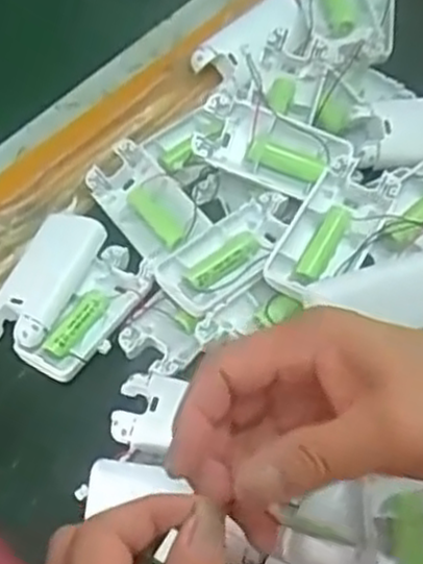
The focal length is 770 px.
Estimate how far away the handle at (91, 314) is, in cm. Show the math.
Endpoints: (129, 251), (20, 360)
Physical span ≈ 9.1 cm
Span in pixels = √((129 - 20)² + (360 - 251)²) = 154 px
Depth = focal length × physical span / span in pixels = 770 × 9.1 / 154 = 45.5 cm
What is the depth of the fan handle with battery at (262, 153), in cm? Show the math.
Endpoints: (207, 100), (352, 157)
Physical span ≈ 9.3 cm
Span in pixels = √((352 - 207)² + (157 - 100)²) = 156 px
Depth = focal length × physical span / span in pixels = 770 × 9.3 / 156 = 45.9 cm
